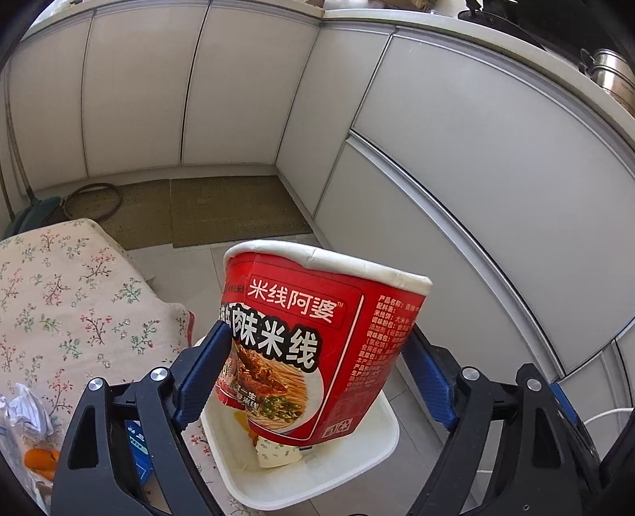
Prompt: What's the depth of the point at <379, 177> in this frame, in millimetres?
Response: 547 millimetres

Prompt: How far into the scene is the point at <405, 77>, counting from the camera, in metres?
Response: 0.417 metres

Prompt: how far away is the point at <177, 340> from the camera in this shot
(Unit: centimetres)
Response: 27.4 centimetres

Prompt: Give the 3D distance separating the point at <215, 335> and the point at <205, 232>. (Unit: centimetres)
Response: 73.8 centimetres

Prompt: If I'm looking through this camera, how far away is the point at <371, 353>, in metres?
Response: 0.086 metres

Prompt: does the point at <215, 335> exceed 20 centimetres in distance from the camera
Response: No

